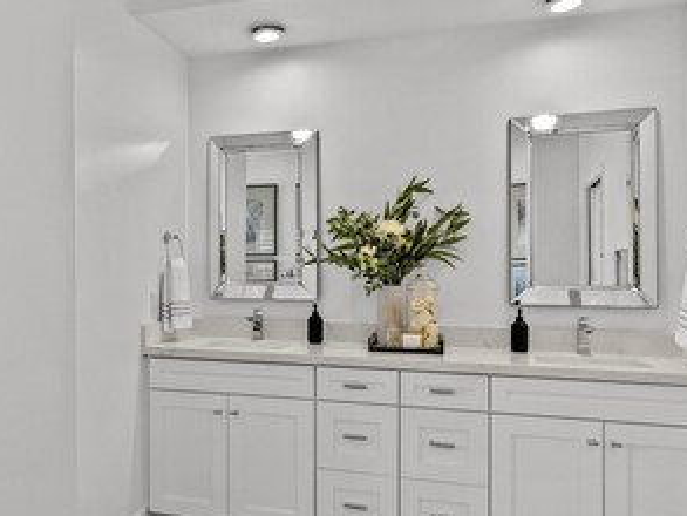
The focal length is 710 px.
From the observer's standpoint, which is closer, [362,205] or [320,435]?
[320,435]

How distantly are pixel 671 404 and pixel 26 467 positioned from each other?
241 centimetres

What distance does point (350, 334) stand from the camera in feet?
11.7

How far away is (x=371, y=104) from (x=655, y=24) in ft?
4.05

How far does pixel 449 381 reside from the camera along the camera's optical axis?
292 cm

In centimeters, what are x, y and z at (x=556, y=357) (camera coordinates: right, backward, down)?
(88, -317, 43)

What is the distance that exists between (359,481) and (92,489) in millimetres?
1115

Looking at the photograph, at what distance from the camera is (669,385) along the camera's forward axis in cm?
274

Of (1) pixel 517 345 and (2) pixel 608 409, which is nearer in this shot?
(2) pixel 608 409

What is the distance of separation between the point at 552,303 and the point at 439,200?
0.70 metres

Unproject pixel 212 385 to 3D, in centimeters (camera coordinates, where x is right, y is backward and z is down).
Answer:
(-60, -314, 58)

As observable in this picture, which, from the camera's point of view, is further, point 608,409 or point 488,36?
point 488,36

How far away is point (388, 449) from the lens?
2965 millimetres

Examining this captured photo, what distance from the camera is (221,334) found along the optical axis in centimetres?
369

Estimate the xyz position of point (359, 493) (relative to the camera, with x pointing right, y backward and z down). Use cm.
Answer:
(6, -298, 100)

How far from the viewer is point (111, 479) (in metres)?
2.87

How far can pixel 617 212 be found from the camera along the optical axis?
11.2ft

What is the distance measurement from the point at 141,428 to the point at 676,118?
8.90 ft

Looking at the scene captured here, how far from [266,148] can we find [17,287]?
155cm

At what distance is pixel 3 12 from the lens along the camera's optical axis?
2.65 m

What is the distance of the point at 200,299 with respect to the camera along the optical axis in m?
3.73
